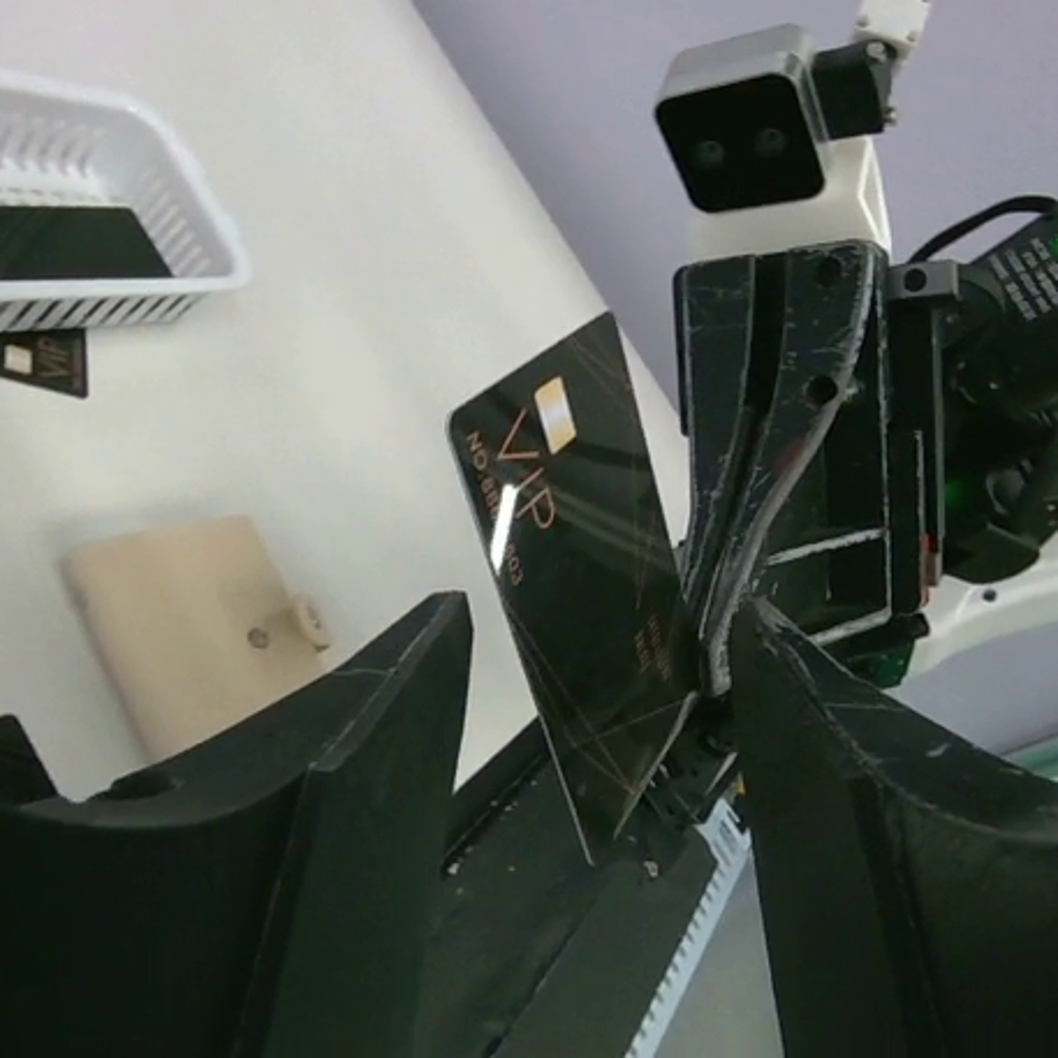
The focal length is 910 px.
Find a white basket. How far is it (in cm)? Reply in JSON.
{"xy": [65, 306], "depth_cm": 34.2}
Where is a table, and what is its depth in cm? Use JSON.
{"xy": [415, 248], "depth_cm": 60.1}
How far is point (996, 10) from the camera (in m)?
0.645
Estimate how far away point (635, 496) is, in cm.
16.8
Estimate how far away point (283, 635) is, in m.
0.353
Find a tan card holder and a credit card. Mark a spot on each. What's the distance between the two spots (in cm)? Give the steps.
Tan card holder: pixel (186, 621), depth ≈ 32.6 cm
Credit card: pixel (577, 572), depth ≈ 15.4 cm
Difference in the image plane ≈ 14.7 cm
Depth difference = 32.6 - 15.4 = 17.2 cm
Total distance = sqrt(difference in the image plane^2 + depth difference^2) = sqrt(14.7^2 + 17.2^2) = 22.6 cm
